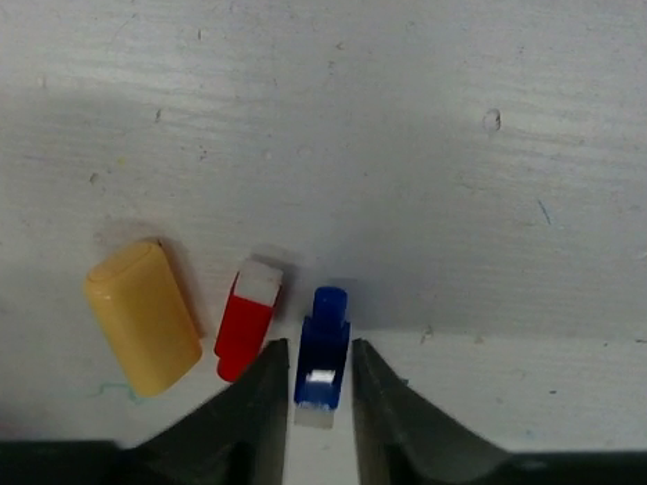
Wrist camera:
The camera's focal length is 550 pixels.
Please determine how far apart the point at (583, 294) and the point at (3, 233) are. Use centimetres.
About 16.3 centimetres
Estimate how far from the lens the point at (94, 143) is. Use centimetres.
About 13.8 centimetres
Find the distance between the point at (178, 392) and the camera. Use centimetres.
About 18.2 centimetres
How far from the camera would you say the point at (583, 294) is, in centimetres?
About 14.5 centimetres
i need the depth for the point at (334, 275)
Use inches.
About 5.9 inches
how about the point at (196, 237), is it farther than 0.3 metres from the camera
Nope
